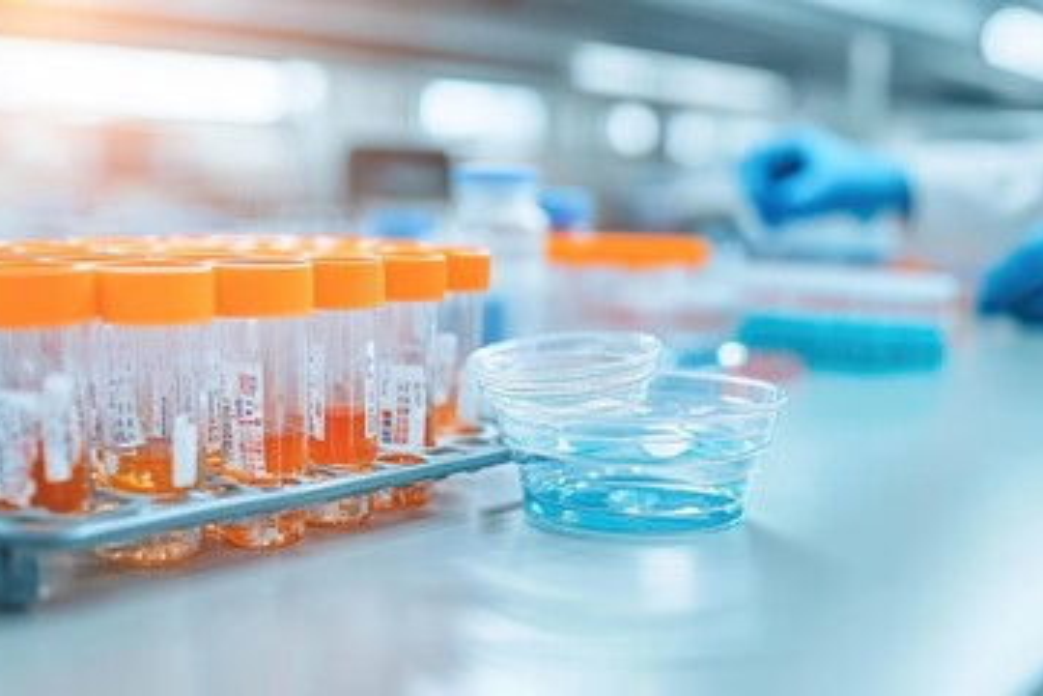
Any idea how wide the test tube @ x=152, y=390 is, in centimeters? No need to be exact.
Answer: 3 centimeters
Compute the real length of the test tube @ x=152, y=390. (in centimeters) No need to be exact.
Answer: 9 centimeters
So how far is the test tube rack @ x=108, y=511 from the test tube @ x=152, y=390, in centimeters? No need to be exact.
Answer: 5 centimeters
